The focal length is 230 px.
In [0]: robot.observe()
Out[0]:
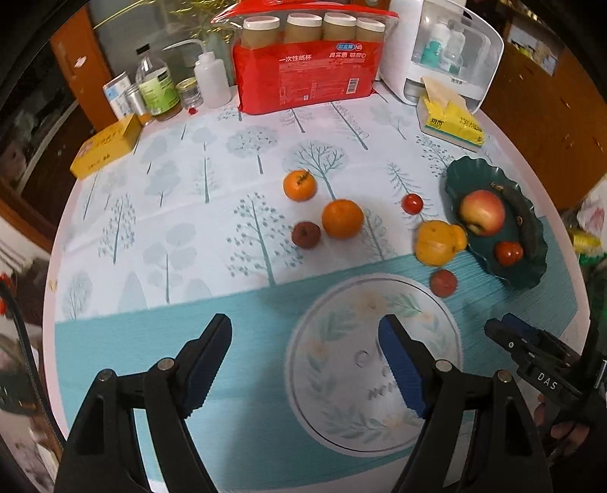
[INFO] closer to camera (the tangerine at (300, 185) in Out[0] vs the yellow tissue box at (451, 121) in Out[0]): The tangerine
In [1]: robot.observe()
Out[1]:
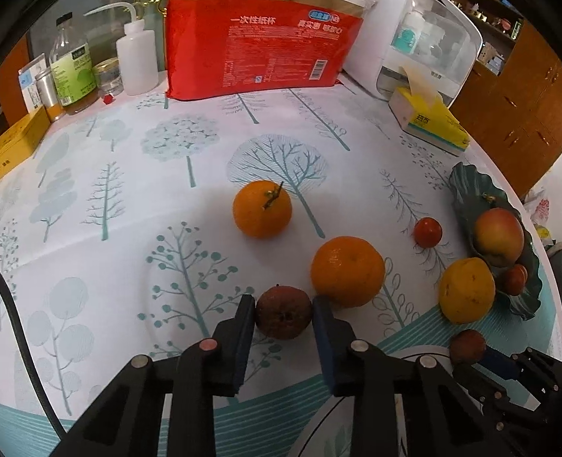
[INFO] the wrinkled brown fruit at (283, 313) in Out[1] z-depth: 109 mm
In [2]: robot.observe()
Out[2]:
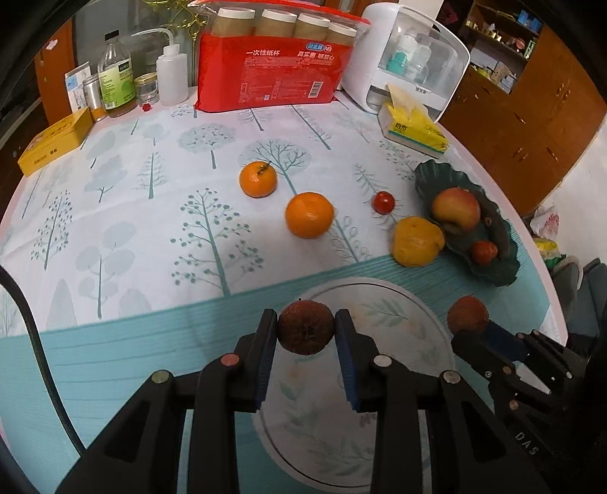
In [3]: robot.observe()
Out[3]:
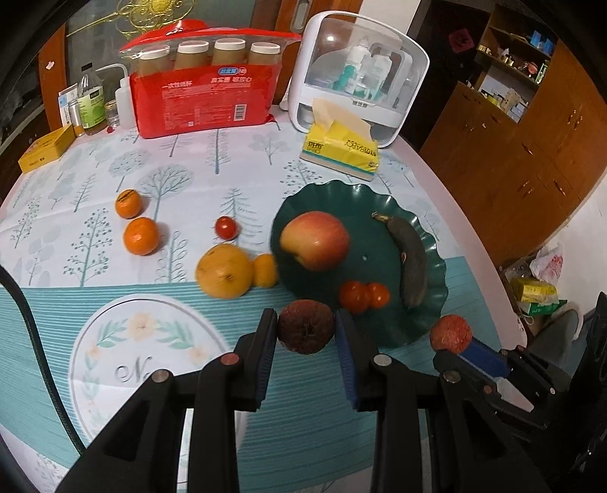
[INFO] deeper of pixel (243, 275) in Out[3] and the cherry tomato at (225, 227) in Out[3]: The cherry tomato at (225, 227) in Out[3]
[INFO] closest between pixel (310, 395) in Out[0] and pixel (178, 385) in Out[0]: Pixel (178, 385) in Out[0]
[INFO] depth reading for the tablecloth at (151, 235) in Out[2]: 196 mm
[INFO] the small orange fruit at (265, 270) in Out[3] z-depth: 226 mm
